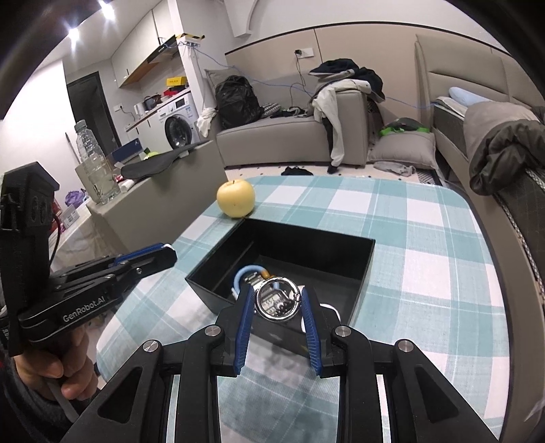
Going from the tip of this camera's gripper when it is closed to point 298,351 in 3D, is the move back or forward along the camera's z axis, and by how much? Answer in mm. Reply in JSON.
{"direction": "forward", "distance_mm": 55}

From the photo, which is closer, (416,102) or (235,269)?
(235,269)

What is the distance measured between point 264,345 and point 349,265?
13.5 centimetres

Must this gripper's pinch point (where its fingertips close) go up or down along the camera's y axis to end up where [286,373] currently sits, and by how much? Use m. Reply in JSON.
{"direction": "down", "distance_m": 0.102}

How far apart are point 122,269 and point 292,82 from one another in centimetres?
187.9

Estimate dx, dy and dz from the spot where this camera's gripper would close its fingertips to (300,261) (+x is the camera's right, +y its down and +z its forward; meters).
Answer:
(0.028, -0.002, 0.150)

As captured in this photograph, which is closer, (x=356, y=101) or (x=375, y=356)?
(x=375, y=356)

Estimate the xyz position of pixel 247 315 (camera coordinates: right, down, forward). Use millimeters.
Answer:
(-15, 38, 95)

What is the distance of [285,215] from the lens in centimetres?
39.3

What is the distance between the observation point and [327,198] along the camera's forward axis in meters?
0.409

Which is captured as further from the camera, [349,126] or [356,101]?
[349,126]

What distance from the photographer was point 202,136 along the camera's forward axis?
153.2cm

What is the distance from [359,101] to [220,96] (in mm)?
1039

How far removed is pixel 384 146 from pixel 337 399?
1438 millimetres

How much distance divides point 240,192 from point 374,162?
1.205 m

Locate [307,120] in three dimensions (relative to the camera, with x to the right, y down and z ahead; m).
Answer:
(0.179, -0.739, 1.183)

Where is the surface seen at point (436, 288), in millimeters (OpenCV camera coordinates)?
(199, 66, 204)

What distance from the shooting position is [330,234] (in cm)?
22.2

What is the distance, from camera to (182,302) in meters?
0.279

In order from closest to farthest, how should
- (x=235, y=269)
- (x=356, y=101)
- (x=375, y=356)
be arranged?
1. (x=375, y=356)
2. (x=235, y=269)
3. (x=356, y=101)

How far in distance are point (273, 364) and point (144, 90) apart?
3789 mm

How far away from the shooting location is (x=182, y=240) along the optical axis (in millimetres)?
404

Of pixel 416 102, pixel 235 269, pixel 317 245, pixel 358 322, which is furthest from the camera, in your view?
pixel 416 102

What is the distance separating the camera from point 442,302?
18.8cm

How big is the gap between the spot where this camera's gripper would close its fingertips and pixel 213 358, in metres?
0.069

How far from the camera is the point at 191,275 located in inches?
8.50

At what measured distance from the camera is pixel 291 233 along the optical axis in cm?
25.2
